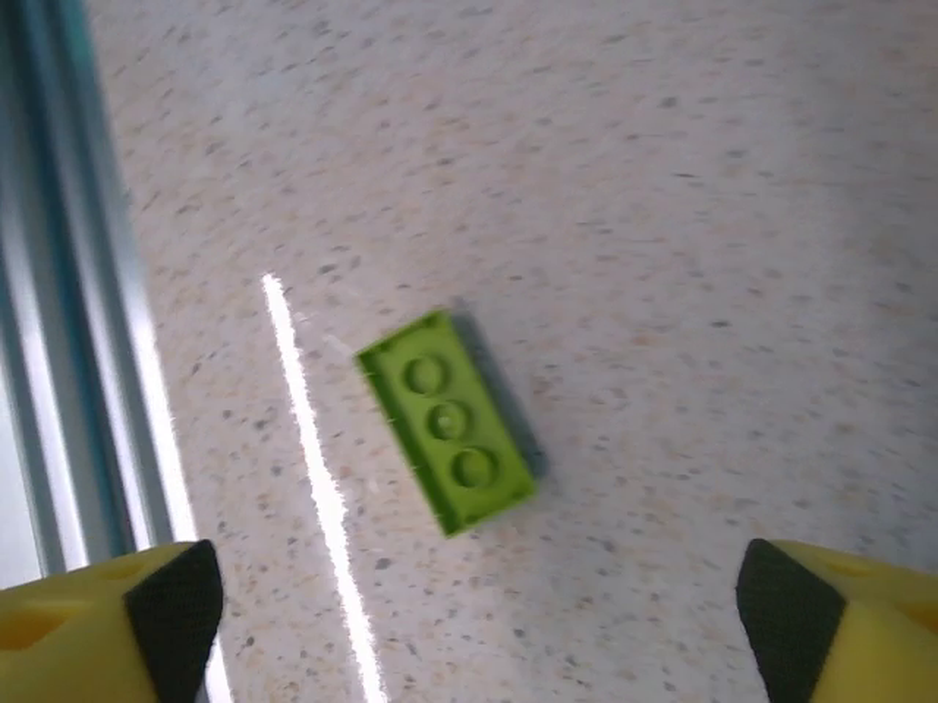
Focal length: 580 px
<question>Seen from the camera, does reaching the aluminium rail @ (59, 292) from its left put the hand between the lego @ (444, 422) and the aluminium rail @ (59, 292)?</question>
<answer>no</answer>
<question>If the photo were flipped upside down, which of the lego @ (444, 422) or the aluminium rail @ (59, 292) would end up nearer the top edge?</question>
<answer>the lego</answer>
<question>If the photo were rotated 180 degrees, would the lego @ (444, 422) be to the right or left of the aluminium rail @ (59, 292)?</question>
<answer>left</answer>
